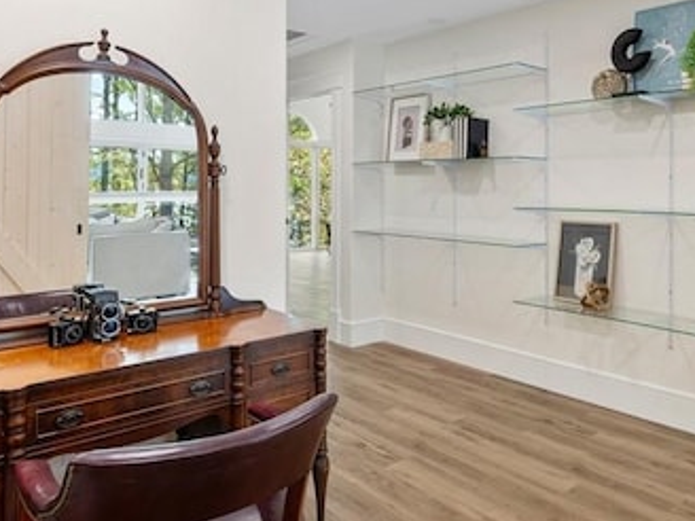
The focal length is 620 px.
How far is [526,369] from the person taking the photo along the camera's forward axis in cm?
417

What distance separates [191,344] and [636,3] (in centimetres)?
303

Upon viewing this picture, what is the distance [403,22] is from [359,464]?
3.11 meters

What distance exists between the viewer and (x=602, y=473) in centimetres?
281

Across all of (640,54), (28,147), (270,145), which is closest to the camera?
(28,147)

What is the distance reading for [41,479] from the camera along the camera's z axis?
61.2 inches

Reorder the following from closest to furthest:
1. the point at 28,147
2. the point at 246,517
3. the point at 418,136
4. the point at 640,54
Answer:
the point at 246,517 → the point at 28,147 → the point at 640,54 → the point at 418,136

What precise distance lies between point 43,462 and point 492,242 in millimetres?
3258

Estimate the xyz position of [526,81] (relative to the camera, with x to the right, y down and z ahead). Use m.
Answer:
(1.24, -1.24, 4.04)

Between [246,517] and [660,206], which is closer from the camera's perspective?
[246,517]

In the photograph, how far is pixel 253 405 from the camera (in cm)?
217

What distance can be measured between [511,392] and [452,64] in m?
2.47

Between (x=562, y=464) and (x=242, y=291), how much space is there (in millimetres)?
1724

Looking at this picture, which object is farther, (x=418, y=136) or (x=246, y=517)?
(x=418, y=136)

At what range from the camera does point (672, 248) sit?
10.6ft

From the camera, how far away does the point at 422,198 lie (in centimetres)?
499

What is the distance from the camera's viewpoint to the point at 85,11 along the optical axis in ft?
7.52

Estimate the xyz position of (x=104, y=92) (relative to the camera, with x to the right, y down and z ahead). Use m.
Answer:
(-0.83, -0.60, 2.34)

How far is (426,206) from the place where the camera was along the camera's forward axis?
4.96m

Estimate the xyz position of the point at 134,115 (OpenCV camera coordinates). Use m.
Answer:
(-0.75, -0.54, 2.40)

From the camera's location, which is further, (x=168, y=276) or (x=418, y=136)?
(x=418, y=136)

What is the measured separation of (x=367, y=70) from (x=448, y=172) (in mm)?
1168

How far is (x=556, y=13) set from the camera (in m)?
3.79
